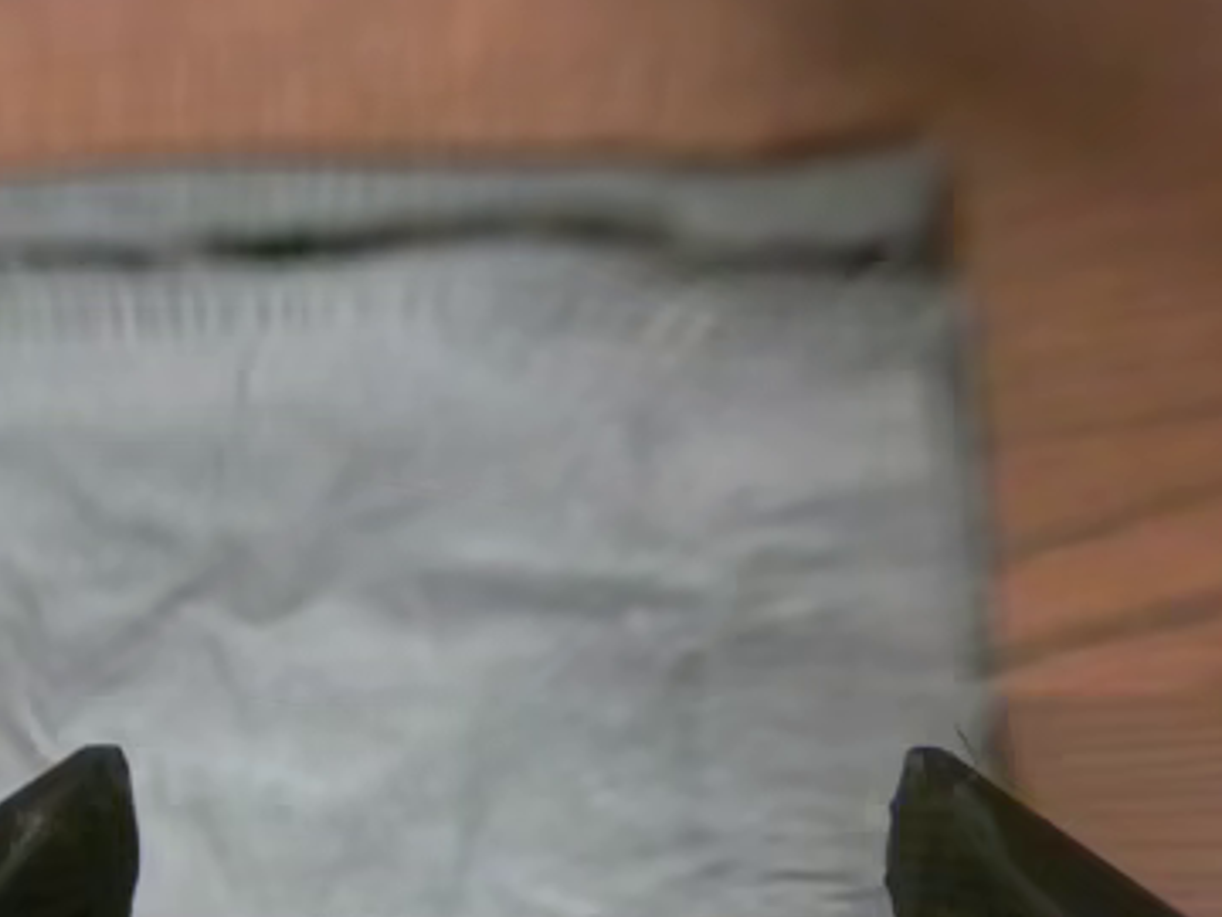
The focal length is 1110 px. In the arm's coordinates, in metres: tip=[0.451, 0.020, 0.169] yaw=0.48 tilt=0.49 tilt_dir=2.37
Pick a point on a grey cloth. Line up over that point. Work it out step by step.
Grey cloth: at (395, 490)
Where the gripper would land: (630, 603)
Offset right in the picture ≈ -0.060 m
Offset up in the picture ≈ 0.026 m
Picture right, in the arm's axes = (cos(yaw), sin(yaw)) = (cos(0.48), sin(0.48)) = (0.887, 0.462)
Picture up, in the arm's axes = (-sin(yaw), cos(yaw)) = (-0.462, 0.887)
Move = offset right · picture right + offset up · picture up = -0.060 · (0.887, 0.462) + 0.026 · (-0.462, 0.887) = (-0.065, -0.005) m
New position = tip + move = (0.451, 0.020) + (-0.065, -0.005) = (0.386, 0.015) m
Distance to move = √((-0.065)² + (-0.005)²) = 0.065 m
Lined up already (within 0.02 m)? 0.065 ≥ 0.02, so no
